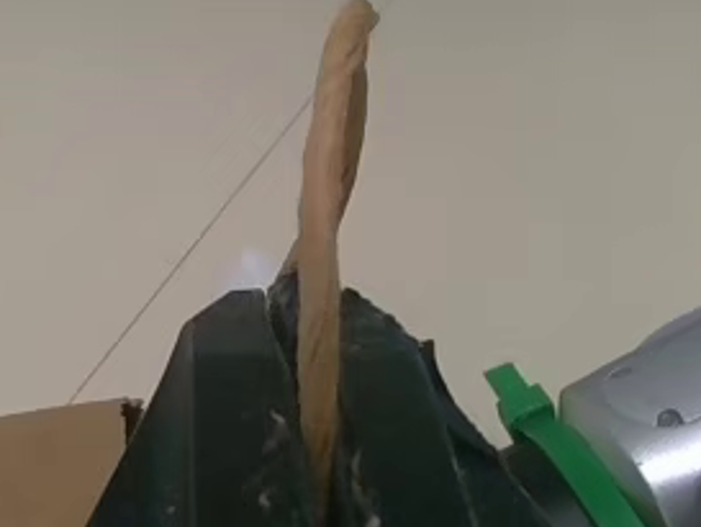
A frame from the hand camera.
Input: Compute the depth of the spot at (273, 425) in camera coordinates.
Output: 6.7cm
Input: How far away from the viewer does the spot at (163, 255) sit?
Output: 45.0cm
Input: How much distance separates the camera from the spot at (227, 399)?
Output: 6.9cm
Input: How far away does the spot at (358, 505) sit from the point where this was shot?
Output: 6.2cm
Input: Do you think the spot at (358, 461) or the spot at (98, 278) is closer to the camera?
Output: the spot at (358, 461)
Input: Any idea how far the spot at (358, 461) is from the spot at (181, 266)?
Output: 38.6cm
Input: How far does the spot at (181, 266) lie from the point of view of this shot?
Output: 44.4cm
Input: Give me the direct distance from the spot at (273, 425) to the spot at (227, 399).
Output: 0.4cm
